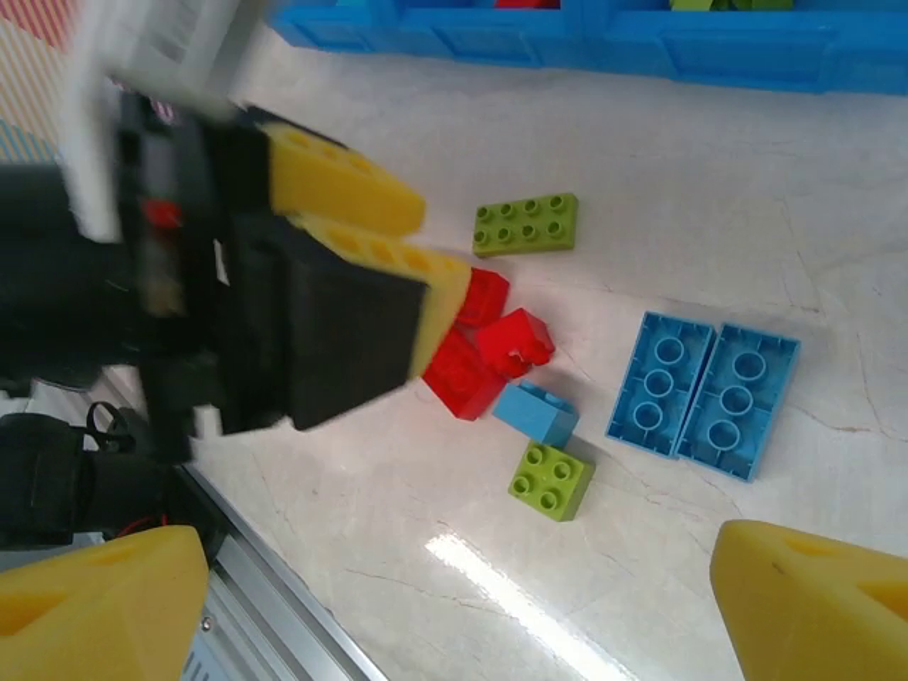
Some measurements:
From the camera's view, which side of the small blue brick located at (541, 414), left or right, is farther from the gripper?
A) right
B) left
Answer:
A
With a dark bar growing down from the image's top, would the small blue brick located at (541, 414) stay uncovered longer than the small green brick located at (541, 223)?
A) yes
B) no
Answer:
A
